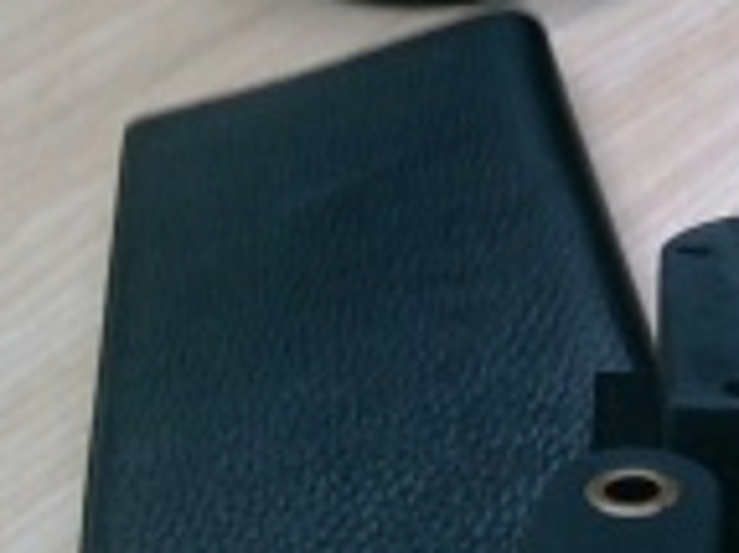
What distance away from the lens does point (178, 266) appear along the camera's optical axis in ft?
0.747

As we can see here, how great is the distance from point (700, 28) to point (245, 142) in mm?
107

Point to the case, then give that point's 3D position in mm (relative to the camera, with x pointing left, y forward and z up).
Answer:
(328, 379), at (6, 195, -17)

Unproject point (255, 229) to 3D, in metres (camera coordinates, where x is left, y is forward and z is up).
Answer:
(0.020, 0.227, 0.009)

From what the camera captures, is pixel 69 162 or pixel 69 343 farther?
pixel 69 162

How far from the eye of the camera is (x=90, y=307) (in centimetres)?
25.7

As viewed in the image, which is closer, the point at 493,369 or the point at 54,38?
the point at 493,369

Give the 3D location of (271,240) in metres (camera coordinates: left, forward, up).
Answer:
(0.017, 0.224, 0.007)

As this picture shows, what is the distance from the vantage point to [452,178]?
21.9cm

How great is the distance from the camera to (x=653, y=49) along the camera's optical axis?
25.5 centimetres

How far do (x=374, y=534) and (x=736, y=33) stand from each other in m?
0.148

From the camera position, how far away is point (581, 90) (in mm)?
254

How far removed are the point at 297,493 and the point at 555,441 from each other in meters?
0.041

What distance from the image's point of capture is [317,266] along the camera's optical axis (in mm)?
214

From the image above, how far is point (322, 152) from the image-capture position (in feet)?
0.776

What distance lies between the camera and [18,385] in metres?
0.248

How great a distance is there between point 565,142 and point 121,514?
0.103m

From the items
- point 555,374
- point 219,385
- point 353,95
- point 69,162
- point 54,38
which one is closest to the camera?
point 555,374
